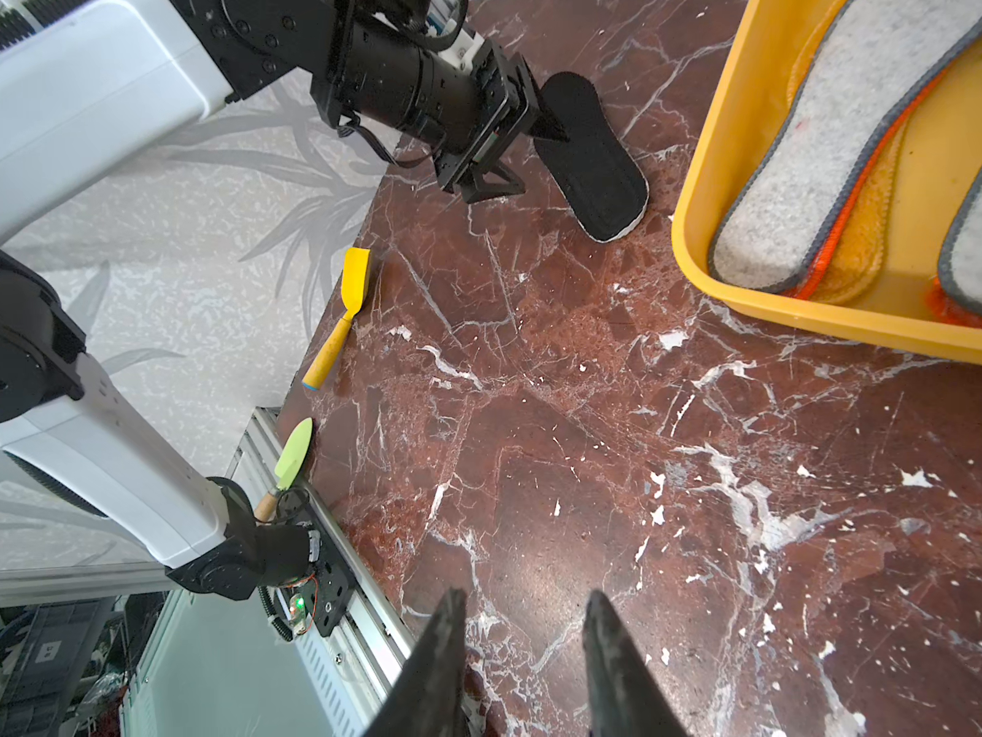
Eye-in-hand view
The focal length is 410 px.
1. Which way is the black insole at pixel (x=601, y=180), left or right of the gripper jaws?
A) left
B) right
B)
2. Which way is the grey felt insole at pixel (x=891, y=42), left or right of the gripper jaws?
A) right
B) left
A)
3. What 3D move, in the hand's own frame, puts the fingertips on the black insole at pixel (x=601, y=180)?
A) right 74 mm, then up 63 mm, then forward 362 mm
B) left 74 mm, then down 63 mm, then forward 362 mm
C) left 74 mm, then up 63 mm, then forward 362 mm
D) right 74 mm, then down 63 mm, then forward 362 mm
A)
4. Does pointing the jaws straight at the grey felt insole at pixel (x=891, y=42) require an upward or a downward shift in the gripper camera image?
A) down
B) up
B)
